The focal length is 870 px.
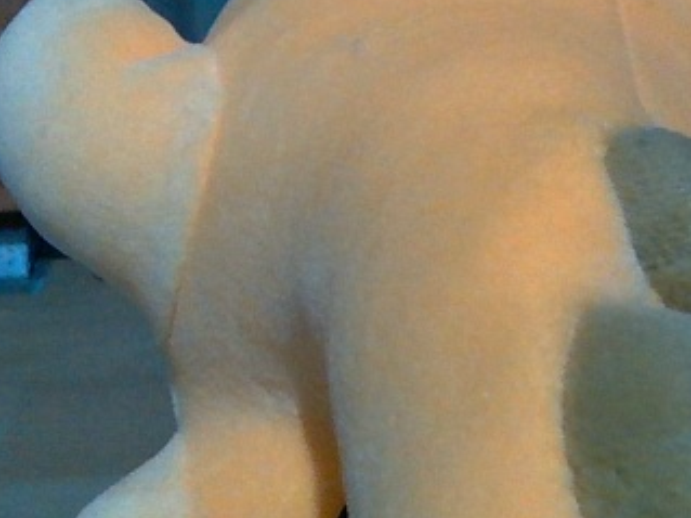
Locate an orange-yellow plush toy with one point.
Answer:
[425, 274]

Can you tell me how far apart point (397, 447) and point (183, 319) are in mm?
59

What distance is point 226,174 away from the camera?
115 millimetres

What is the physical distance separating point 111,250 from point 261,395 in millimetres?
34

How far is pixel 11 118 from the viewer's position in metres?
0.141

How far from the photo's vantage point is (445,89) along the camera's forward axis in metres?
0.088

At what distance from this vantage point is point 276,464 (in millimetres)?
112

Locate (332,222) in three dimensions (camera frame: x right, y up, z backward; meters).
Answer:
(-0.001, 0.004, -0.090)

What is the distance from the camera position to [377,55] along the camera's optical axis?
104mm

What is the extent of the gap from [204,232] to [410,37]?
1.48 inches

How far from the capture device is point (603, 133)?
0.076 meters

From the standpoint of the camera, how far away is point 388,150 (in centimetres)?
8.6

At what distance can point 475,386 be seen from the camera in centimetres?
6.4

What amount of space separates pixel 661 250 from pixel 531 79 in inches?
1.09

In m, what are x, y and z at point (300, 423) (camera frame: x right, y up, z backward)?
(-0.006, -0.021, -0.110)
